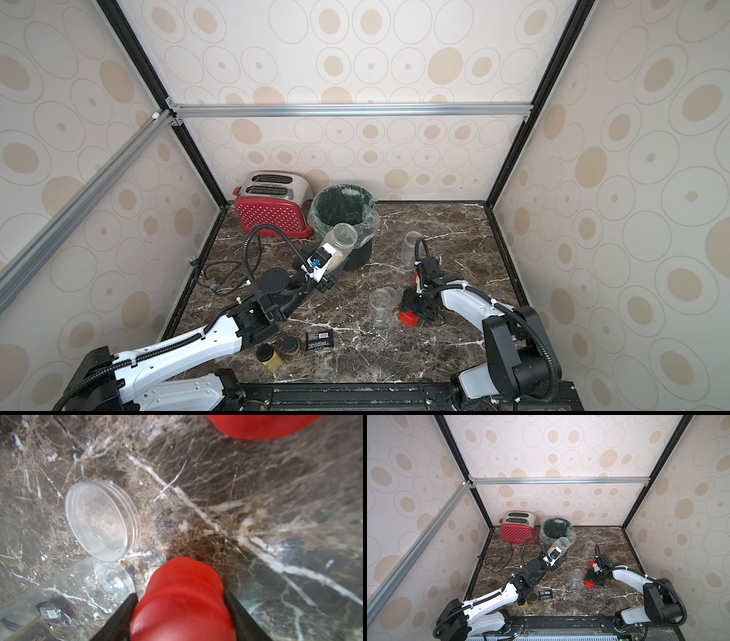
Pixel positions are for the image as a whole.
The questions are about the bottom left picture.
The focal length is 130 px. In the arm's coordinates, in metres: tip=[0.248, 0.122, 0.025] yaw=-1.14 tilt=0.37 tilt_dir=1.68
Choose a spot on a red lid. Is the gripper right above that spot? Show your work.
Red lid: pixel (182, 600)
Going straight down, the gripper lands at: (188, 582)
Offset right in the image: about 0.009 m (as if seen from straight overhead; perspective puts the point's pixel left of the landing spot)
Offset up in the image: about 0.024 m (as if seen from straight overhead; perspective puts the point's pixel below the landing spot)
Image right, in the arm's axes = (cos(yaw), sin(yaw)) = (cos(-1.14), sin(-1.14)) = (0.418, -0.909)
Image up, in the arm's axes = (-sin(yaw), cos(yaw)) = (0.909, 0.418)
Move = offset right * image right + offset up * image up = 0.009 * (0.418, -0.909) + 0.024 * (0.909, 0.418) = (0.026, 0.002) m
New position = tip + move = (0.248, 0.122) + (0.026, 0.002) = (0.274, 0.124) m
Distance to move = sqrt(0.026^2 + 0.002^2) = 0.026 m
Lined up (within 0.02 m)? 0.026 >= 0.02, so no
